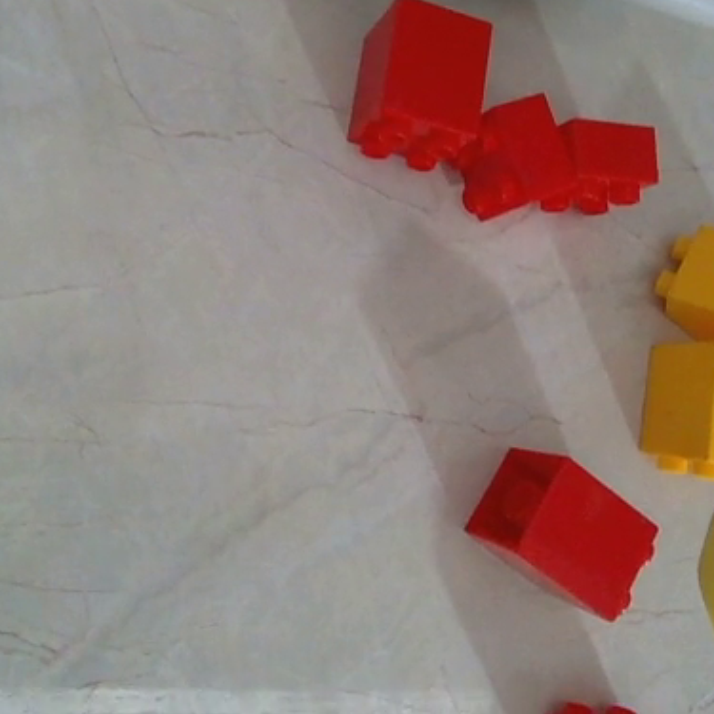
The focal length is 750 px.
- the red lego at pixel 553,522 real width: 0.033 m
